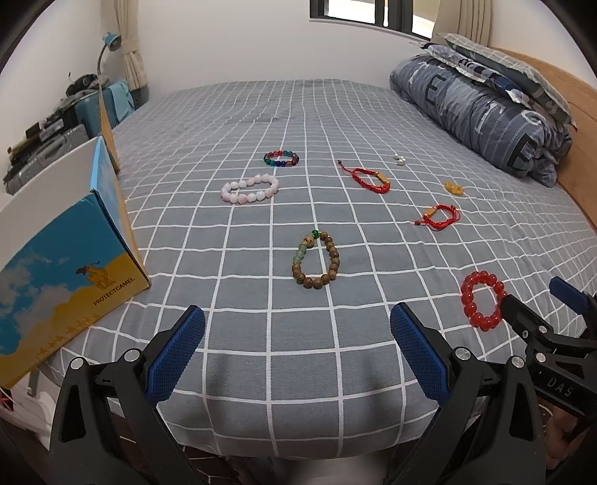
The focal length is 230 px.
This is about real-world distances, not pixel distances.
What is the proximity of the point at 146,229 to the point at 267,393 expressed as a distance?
0.793 ft

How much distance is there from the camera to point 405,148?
0.476m

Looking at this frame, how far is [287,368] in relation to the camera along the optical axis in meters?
0.146

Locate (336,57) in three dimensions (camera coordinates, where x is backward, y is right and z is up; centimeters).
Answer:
(-89.5, 20.6, 98.9)

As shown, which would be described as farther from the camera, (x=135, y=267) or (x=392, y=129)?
(x=392, y=129)

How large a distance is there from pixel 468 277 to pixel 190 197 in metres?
0.370

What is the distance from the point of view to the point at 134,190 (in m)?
0.320

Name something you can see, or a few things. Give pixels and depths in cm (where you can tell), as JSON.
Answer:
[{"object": "grey checked bed", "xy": [261, 354], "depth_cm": 15.3}, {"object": "wooden headboard", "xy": [574, 175]}, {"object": "brown wooden bead bracelet", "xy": [315, 261]}, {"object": "pink bead bracelet", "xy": [249, 189]}, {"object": "multicoloured bead bracelet", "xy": [281, 158]}]

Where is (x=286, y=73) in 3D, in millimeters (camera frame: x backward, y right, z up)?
(-967, -59, 907)

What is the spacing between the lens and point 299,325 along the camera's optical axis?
0.557 feet

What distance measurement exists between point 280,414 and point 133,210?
1.078 feet

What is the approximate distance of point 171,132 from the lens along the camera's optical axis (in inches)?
23.30

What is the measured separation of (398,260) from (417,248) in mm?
36

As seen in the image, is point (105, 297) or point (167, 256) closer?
point (105, 297)

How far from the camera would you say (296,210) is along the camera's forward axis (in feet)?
0.903

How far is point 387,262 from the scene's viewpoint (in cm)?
22.1

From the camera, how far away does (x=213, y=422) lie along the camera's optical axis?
119 millimetres

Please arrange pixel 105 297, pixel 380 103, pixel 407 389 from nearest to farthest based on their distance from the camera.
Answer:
pixel 407 389, pixel 105 297, pixel 380 103
